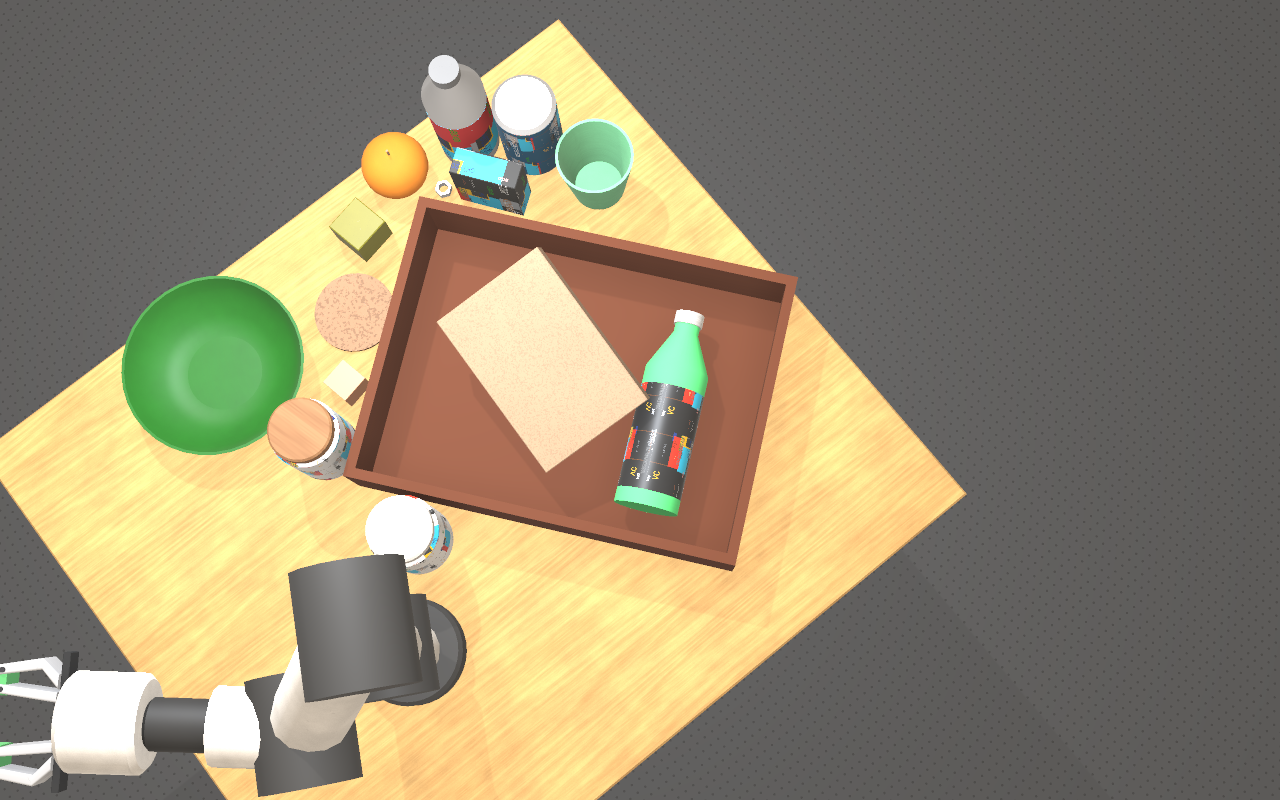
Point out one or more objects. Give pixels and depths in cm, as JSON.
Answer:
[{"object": "bottle", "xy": [459, 108], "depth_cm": 139.4}]

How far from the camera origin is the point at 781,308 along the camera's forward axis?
1.413 meters

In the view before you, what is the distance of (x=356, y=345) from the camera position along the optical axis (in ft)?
4.888

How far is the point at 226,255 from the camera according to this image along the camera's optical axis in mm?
2246

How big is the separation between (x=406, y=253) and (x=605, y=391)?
254 millimetres

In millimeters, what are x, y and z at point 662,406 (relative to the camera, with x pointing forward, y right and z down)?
(1402, 23, 7)

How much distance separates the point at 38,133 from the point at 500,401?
1313 mm

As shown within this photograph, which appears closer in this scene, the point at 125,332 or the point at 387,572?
the point at 387,572

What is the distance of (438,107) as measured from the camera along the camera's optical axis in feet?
4.575

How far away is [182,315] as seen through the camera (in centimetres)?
148.5

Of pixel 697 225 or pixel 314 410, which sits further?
pixel 697 225

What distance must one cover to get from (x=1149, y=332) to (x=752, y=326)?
0.974m

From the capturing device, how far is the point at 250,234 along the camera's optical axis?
2.252 m

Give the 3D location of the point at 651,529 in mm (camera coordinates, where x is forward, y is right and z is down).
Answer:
(1444, 12, 134)

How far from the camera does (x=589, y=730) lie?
1.409 metres

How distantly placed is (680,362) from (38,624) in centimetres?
126.5

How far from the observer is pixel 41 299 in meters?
2.240
